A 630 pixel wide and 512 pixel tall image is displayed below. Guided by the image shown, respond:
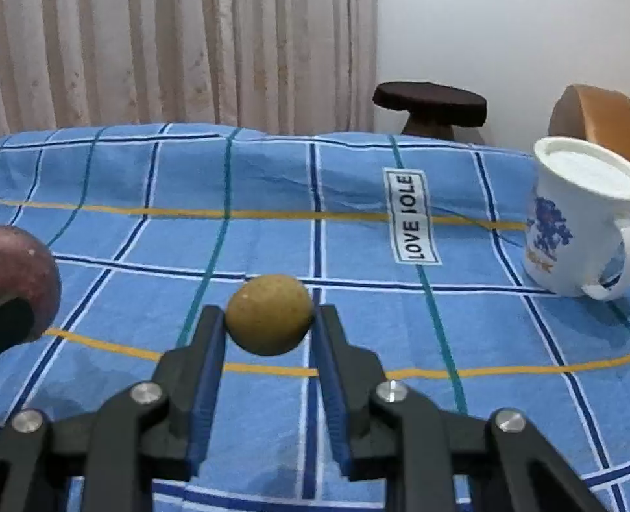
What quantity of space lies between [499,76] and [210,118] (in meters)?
1.77

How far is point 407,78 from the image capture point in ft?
7.62

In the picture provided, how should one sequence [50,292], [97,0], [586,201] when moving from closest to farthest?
[50,292], [586,201], [97,0]

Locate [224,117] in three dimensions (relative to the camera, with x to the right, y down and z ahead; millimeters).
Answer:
(-357, -551, 1488)

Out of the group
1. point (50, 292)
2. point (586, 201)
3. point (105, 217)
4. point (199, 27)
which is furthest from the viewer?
point (199, 27)

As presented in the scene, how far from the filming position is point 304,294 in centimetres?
12.0

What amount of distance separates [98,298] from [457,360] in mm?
231

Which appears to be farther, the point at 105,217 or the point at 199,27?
the point at 199,27

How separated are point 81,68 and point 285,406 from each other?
4.057 feet

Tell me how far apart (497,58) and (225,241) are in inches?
93.45

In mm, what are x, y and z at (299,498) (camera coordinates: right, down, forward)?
(-3, 101, 143)

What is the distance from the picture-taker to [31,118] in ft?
2.85

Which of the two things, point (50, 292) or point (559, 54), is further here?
point (559, 54)

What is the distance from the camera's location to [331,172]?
12.99 inches

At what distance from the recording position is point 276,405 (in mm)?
185

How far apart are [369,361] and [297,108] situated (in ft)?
6.61

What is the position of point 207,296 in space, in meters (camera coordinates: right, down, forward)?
(-0.070, 0.027, 0.252)

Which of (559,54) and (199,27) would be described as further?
(559,54)

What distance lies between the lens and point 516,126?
2153mm

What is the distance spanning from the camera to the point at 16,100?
81.6 cm

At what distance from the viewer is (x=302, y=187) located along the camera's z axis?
1.088ft

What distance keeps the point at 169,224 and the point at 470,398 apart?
269 millimetres

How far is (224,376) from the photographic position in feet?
0.65
